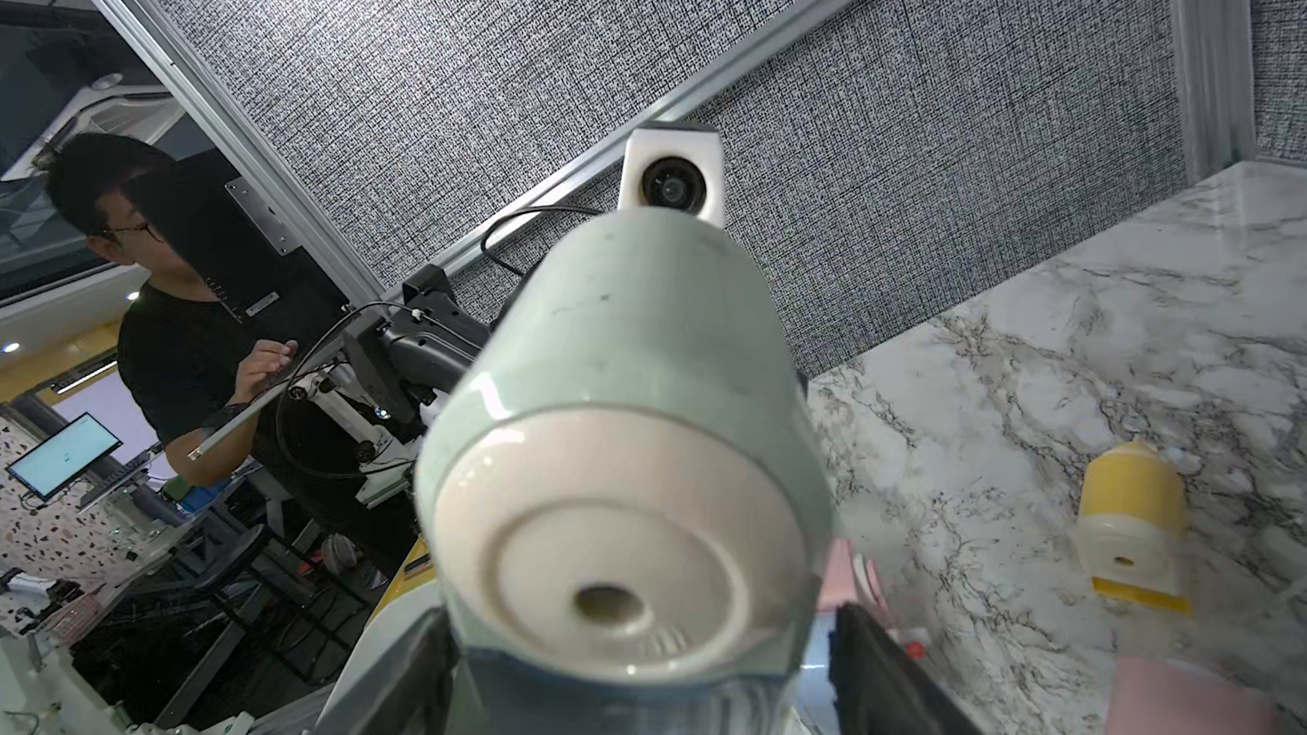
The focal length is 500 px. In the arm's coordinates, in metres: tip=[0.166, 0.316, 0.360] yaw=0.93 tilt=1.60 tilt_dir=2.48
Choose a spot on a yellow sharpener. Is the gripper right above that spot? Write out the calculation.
Yellow sharpener: at (1133, 523)
Spot straight below the gripper: below the image
Error right in the image: about 0.191 m
Error up in the image: about 0.170 m
Image right, in the arm's axes = (cos(yaw), sin(yaw)) = (cos(0.93), sin(0.93)) = (0.598, 0.802)
Image up, in the arm's axes = (-sin(yaw), cos(yaw)) = (-0.802, 0.598)
Move = error right * image right + error up * image up = 0.191 * (0.598, 0.802) + 0.170 * (-0.802, 0.598) = (-0.022, 0.255) m
New position = tip + move = (0.166, 0.316) + (-0.022, 0.255) = (0.144, 0.571) m
Distance to move = sqrt((-0.022)^2 + 0.255^2) = 0.256 m
Lined up (within 0.02 m)? 0.256 >= 0.02, so no
